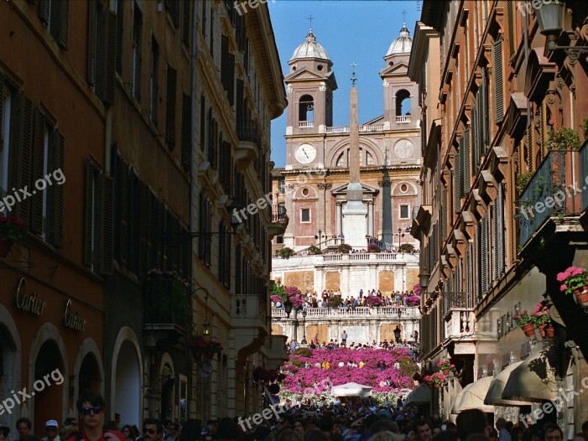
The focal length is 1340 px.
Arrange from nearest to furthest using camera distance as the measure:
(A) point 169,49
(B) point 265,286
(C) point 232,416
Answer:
(A) point 169,49 < (C) point 232,416 < (B) point 265,286

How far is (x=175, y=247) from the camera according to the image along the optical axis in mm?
27876

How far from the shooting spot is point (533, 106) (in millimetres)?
22755

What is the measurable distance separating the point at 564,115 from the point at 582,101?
5.18ft

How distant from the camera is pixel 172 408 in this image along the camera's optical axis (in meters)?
28.0

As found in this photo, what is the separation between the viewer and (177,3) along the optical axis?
2919cm

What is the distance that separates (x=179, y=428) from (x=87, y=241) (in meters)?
3.24

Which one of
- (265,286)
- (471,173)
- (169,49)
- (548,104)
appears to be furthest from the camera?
(265,286)

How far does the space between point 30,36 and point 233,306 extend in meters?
22.3

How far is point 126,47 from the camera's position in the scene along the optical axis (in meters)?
23.4

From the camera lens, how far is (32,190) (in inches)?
664

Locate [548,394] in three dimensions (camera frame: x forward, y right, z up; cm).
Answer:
(2121, 404, -276)

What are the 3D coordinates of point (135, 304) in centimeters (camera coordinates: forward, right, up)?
(2454, -290, -154)

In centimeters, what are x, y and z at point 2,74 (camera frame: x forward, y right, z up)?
(1555, -338, 170)

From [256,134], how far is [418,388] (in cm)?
1694

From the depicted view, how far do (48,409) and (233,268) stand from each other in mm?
20439

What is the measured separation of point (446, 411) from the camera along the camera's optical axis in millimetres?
44842

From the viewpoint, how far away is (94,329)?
69.4 feet

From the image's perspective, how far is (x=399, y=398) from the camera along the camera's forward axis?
7484 centimetres

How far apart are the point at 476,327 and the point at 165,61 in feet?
39.5

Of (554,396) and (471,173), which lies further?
(471,173)

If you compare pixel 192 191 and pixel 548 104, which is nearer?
pixel 548 104

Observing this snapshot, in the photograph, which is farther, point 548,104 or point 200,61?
point 200,61
